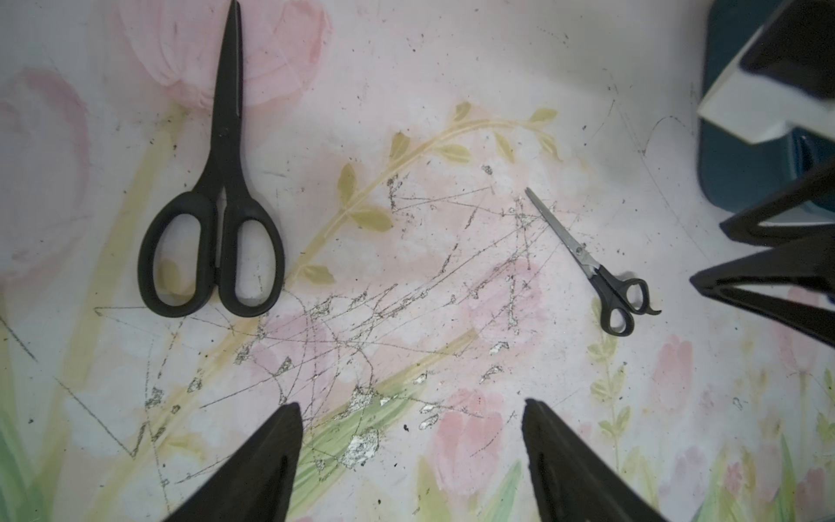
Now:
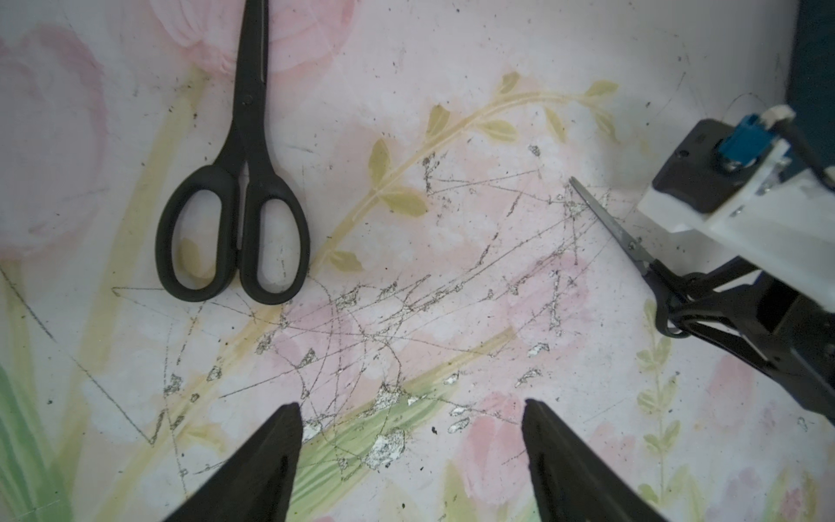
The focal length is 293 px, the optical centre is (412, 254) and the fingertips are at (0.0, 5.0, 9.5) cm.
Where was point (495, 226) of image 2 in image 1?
[454, 238]
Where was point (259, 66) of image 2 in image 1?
[235, 102]
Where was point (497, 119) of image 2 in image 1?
[453, 143]
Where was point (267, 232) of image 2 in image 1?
[244, 250]
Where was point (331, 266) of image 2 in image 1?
[305, 279]
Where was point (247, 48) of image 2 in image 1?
[223, 86]
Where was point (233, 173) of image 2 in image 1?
[211, 197]
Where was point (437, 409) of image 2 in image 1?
[408, 408]
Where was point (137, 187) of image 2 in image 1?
[119, 213]
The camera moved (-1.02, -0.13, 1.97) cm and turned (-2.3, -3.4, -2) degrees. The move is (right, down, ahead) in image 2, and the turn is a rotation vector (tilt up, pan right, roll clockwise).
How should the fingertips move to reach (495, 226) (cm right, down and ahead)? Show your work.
Same point in image 1: (454, 238)
Lens distortion: small
With the camera's turn undone = (454, 238) rotated by (2.3, 3.4, 2) degrees = (473, 228)
Shift in x = 473 - 495 = -22 px
Pixels from centre = 473 - 412 = 61 px
Depth = (focal length * move right - pixels from centre * move ahead) / shift = (293 * (-1.02) - 61 * 1.97) / (-22) = (-298.86 - 120.17) / (-22) = -419.03 / (-22) = 19.0 cm
Right of the camera = (x - centre x) * depth / focal length = (495 - 412) * 19.0 / 293 = 5.4 cm
Down from the camera = (y - centre y) * depth / focal length = (226 - 254) * 19.0 / 293 = -1.8 cm
Offset = (right, down, depth) - fingertips = (5.4, -1.8, 19.0) - (0.0, 5.0, 9.5) = (5.4, -6.8, 9.5) cm
If I closed now, would that point be between the fingertips? no
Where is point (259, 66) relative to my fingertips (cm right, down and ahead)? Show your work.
Same point in image 1: (235, 102)
Lens distortion: small
With the camera's turn undone = (235, 102) rotated by (2.3, 3.4, 2) degrees = (260, 86)
Shift in y = 86 - 66 = 20 px
Pixels from centre = 86 - 254 = -168 px
Depth = (focal length * move down - pixels from centre * move ahead) / shift = (293 * (-0.13) - (-168) * 1.97) / 20 = (-38.09 - (-330.96)) / 20 = 292.87 / 20 = 14.6 cm
Right of the camera: about -7.6 cm
Down from the camera: about -8.7 cm
Offset = (right, down, depth) - fingertips = (-7.6, -8.7, 14.6) - (0.0, 5.0, 9.5) = (-7.6, -13.7, 5.1) cm
If I closed now, would that point be between the fingertips? no
